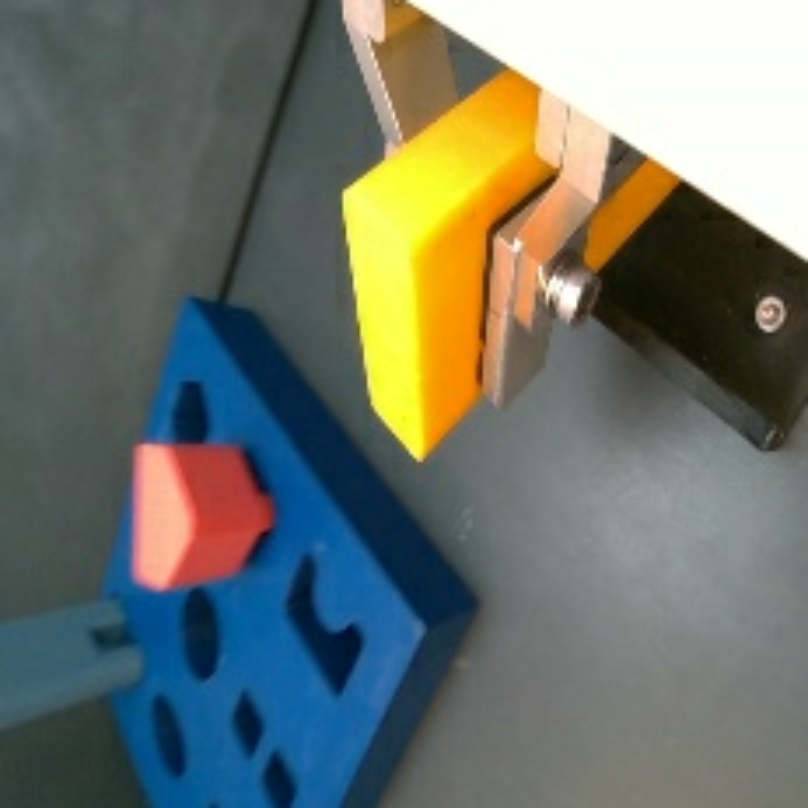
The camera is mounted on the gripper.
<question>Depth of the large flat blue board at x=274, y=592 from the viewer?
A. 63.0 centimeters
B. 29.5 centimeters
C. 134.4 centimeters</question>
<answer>B</answer>
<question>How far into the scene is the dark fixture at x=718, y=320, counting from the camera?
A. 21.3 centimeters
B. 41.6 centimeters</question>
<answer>A</answer>
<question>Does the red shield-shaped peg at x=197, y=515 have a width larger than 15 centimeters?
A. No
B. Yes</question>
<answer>A</answer>
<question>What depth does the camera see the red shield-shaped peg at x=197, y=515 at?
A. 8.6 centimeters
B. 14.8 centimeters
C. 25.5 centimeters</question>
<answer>C</answer>
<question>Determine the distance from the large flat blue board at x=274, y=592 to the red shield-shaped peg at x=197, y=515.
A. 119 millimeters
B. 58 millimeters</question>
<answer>B</answer>
